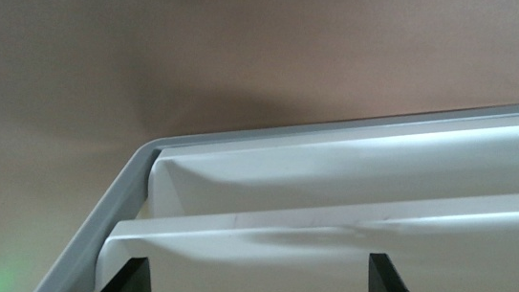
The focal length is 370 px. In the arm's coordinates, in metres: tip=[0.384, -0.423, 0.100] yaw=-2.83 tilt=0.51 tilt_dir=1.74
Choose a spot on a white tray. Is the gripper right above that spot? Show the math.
White tray: at (358, 167)
Where the gripper would land: (266, 231)
Gap right in the image ≈ 0.051 m
Gap up in the image ≈ -0.011 m (measured in the arm's xy plane; from this camera angle, the point appears above the landing spot)
Image right, in the arm's axes = (cos(yaw), sin(yaw)) = (cos(-2.83), sin(-2.83)) = (-0.952, -0.307)
Image up, in the arm's axes = (-sin(yaw), cos(yaw)) = (0.307, -0.952)
Move = gap right * image right + gap up * image up = 0.051 * (-0.952, -0.307) + (-0.011) * (0.307, -0.952) = (-0.052, -0.005) m
Target = tip + move = (0.384, -0.423) + (-0.052, -0.005) = (0.332, -0.428) m
Distance to move = sqrt((-0.052)^2 + (-0.005)^2) = 0.052 m
Lined up (within 0.02 m)? 0.052 >= 0.02, so no
